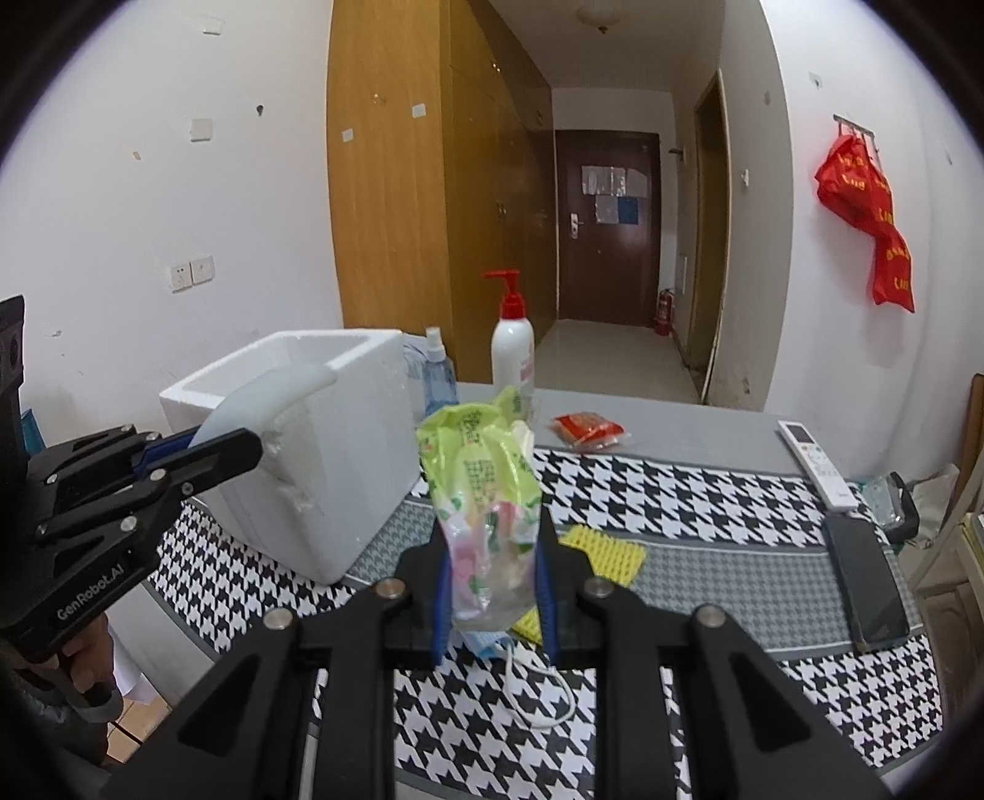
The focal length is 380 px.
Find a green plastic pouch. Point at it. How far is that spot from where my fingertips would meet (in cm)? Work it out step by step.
Where the fingertips would meet: pixel (495, 522), depth ≈ 12.9 cm
Green plastic pouch: pixel (483, 484), depth ≈ 11.2 cm
Forward = object depth − fingertip depth = 11.2 − 12.9 = -1.7 cm
Right of the fingertips ≈ -0.4 cm
Down from the fingertips ≈ -1.7 cm
Total distance = √(forward² + right² + down²) = √((-1.7)² + (-0.4)² + (-1.7)²) = 2.4 cm
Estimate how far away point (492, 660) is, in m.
0.22
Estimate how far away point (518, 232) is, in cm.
225.8
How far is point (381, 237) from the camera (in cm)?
143.8
